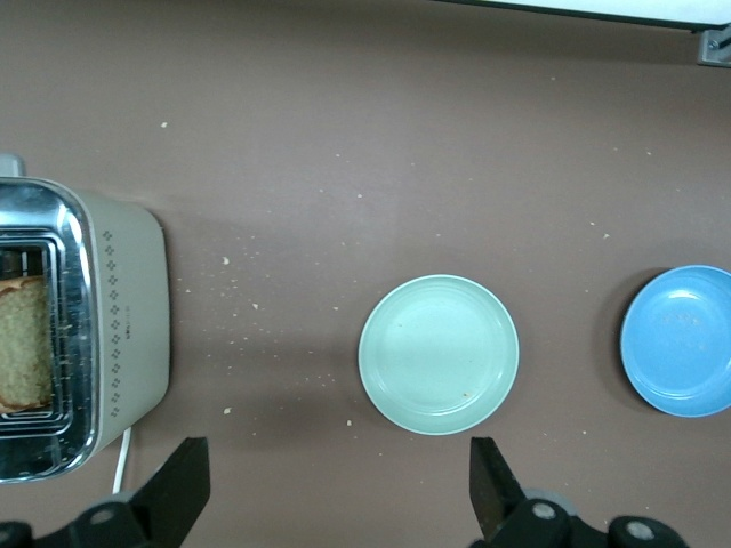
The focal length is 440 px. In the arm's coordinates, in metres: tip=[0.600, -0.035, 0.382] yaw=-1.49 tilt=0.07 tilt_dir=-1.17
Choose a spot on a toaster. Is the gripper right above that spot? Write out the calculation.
Toaster: pixel (120, 321)
Where the gripper would land: (341, 308)
Offset right in the image ~ -0.202 m
Offset up in the image ~ 0.012 m (as if seen from straight overhead; perspective puts the point's pixel below the landing spot)
Image right, in the arm's axes = (cos(yaw), sin(yaw)) = (cos(-1.49), sin(-1.49)) = (0.081, -0.997)
Image up, in the arm's axes = (-sin(yaw), cos(yaw)) = (0.997, 0.081)
Move = offset right * image right + offset up * image up = -0.202 * (0.081, -0.997) + 0.012 * (0.997, 0.081) = (-0.004, 0.202) m
Goal = tip + move = (0.600, -0.035) + (-0.004, 0.202) = (0.596, 0.167) m
Length of the move = sqrt((-0.004)**2 + 0.202**2) = 0.202 m
Lined up (within 0.02 m)? 0.202 >= 0.02, so no
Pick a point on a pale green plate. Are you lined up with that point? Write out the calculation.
Pale green plate: pixel (440, 355)
Where the gripper would land: (341, 308)
Offset right in the image ~ 0.122 m
Offset up in the image ~ -0.063 m
Image right, in the arm's axes = (cos(yaw), sin(yaw)) = (cos(-1.49), sin(-1.49)) = (0.081, -0.997)
Image up, in the arm's axes = (-sin(yaw), cos(yaw)) = (0.997, 0.081)
Move = offset right * image right + offset up * image up = 0.122 * (0.081, -0.997) + (-0.063) * (0.997, 0.081) = (-0.053, -0.127) m
Goal = tip + move = (0.600, -0.035) + (-0.053, -0.127) = (0.547, -0.162) m
Length of the move = sqrt((-0.053)**2 + (-0.127)**2) = 0.138 m
Lined up (within 0.02 m)? 0.138 >= 0.02, so no
